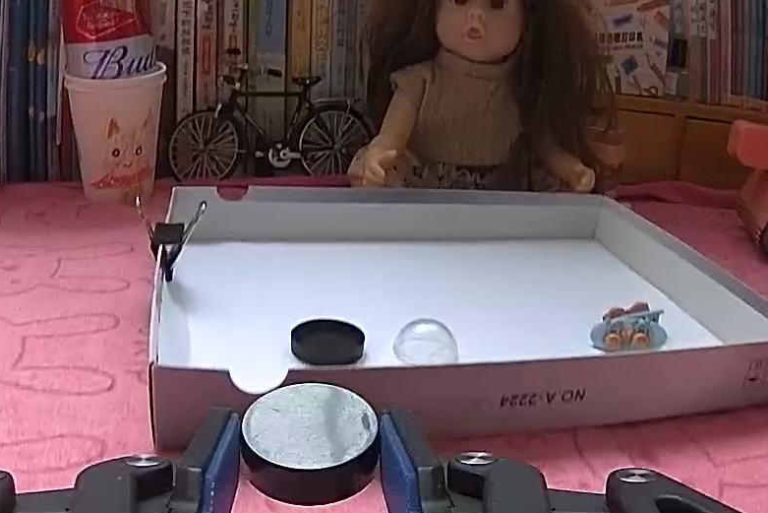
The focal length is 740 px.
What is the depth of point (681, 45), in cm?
63.8
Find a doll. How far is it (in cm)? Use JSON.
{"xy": [486, 72], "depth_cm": 53.5}
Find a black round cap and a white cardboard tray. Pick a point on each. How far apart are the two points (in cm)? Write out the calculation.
Black round cap: pixel (322, 343), depth ≈ 33.6 cm
White cardboard tray: pixel (518, 276), depth ≈ 44.1 cm
Difference across the image ≈ 12.5 cm
Depth difference = 44.1 - 33.6 = 10.5 cm
Total distance = √(difference across the image² + depth difference²) = √(12.5² + 10.5²) = 16.3 cm
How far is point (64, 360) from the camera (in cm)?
31.6
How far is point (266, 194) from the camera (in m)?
0.472
